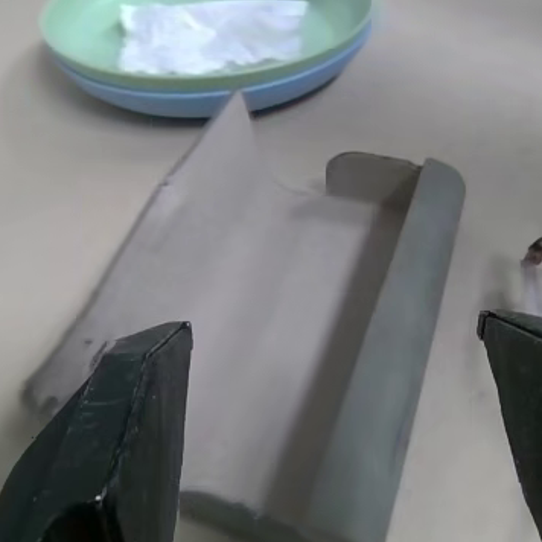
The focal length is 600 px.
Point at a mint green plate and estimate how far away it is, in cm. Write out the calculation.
Location: (79, 20)
Endpoints: (41, 27), (370, 10)
Apparent span = √((370 - 41)² + (27 - 10)²) = 329 px
Physical span ≈ 18.6 cm
Depth = focal length × physical span / apparent span = 600 × 18.6 / 329 = 33.9 cm
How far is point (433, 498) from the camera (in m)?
0.179
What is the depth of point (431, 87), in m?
0.330
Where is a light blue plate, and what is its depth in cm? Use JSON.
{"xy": [262, 96], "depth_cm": 29.2}
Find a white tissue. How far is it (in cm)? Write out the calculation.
Location: (201, 38)
Endpoints: (124, 41), (299, 33)
Apparent span = √((299 - 124)² + (41 - 33)²) = 175 px
Physical span ≈ 10.4 cm
Depth = focal length × physical span / apparent span = 600 × 10.4 / 175 = 35.7 cm
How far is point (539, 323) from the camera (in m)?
0.093
